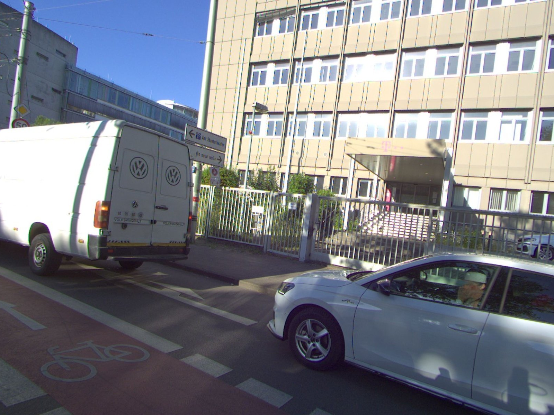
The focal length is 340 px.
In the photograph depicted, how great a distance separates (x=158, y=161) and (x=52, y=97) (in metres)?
67.6

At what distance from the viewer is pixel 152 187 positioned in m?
5.97

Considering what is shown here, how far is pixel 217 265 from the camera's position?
8602 millimetres

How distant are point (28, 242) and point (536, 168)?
26.4 meters

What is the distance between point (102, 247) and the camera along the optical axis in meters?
5.25

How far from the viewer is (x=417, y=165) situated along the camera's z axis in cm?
1797

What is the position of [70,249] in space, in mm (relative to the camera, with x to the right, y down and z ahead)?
(-3198, 637, 5503)

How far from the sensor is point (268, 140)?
31711mm

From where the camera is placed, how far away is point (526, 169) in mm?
21713

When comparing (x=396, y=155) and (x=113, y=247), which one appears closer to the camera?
(x=113, y=247)

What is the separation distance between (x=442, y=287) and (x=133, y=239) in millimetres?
4715

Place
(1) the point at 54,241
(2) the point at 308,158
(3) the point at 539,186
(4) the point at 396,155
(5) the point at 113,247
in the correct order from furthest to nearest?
(2) the point at 308,158 → (3) the point at 539,186 → (4) the point at 396,155 → (1) the point at 54,241 → (5) the point at 113,247

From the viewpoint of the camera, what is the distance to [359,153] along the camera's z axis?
17170mm

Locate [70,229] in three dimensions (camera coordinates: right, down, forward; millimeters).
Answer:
(-3190, 335, 5477)

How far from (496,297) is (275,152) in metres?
29.2

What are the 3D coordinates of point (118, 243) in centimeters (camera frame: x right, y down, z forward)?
(-243, 54, 542)

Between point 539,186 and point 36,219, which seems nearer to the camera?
point 36,219

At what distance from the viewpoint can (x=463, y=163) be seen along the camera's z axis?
23.6 m

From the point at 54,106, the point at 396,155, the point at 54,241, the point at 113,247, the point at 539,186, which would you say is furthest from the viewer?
the point at 54,106

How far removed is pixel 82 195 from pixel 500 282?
18.5 ft

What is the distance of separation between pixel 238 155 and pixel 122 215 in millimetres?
27904

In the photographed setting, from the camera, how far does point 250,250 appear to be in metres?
11.3

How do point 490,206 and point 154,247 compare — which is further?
point 490,206
